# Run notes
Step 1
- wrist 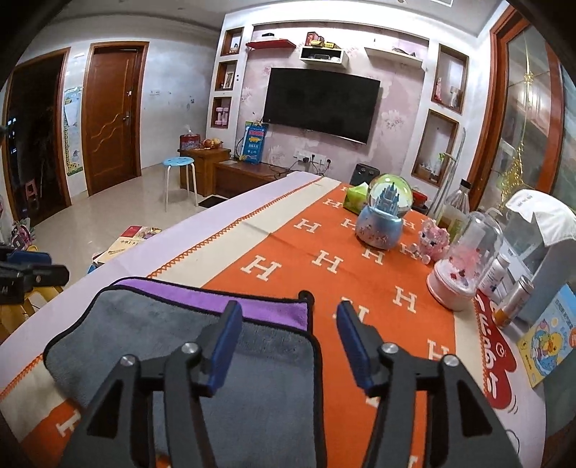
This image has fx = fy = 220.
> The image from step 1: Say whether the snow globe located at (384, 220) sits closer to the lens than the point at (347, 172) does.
Yes.
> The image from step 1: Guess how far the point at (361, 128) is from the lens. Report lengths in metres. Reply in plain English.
I'd estimate 1.66 meters.
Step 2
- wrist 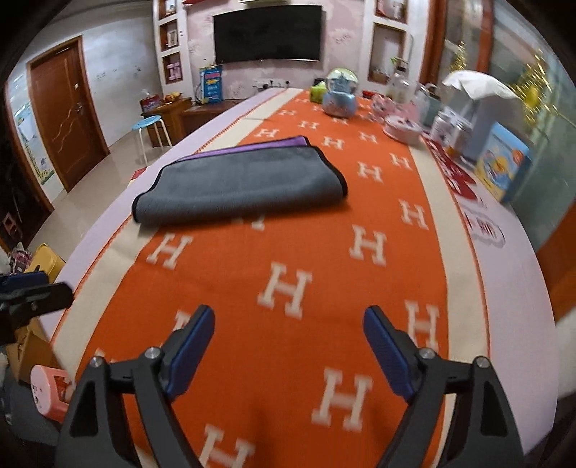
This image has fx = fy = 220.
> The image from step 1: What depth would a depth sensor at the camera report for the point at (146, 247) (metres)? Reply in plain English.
The camera is 0.32 meters from the point at (146, 247).
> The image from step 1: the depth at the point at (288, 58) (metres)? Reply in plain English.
1.62 meters.
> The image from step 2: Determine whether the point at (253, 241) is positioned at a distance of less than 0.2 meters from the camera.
No.
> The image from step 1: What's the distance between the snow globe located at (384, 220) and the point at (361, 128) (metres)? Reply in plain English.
1.66 meters or so.
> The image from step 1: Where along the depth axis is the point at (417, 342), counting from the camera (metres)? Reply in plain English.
Looks like 0.25 meters.
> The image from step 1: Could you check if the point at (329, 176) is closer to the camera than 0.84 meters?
No.
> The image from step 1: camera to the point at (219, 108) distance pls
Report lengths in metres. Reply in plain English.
Its depth is about 2.15 meters.
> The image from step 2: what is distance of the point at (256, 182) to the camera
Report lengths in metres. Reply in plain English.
0.30 meters.
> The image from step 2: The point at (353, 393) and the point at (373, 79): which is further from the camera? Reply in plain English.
The point at (373, 79), it's more distant.
